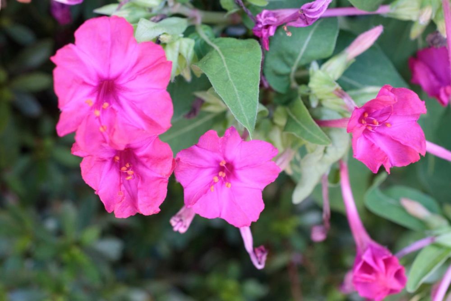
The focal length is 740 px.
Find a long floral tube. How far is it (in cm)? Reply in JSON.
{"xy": [352, 209], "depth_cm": 24.1}
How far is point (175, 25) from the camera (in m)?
0.205
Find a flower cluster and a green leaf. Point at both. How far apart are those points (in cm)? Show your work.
Flower cluster: at (116, 114), depth ≈ 19.0 cm
Green leaf: at (235, 75), depth ≈ 19.7 cm
Difference in the image plane ≈ 3.3 cm
Depth difference = 19.7 − 19.0 = 0.7 cm
Distance = √(difference in the image plane² + depth difference²) = √(3.3² + 0.7²) = 3.4 cm
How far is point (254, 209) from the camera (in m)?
0.205
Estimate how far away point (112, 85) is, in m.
0.197
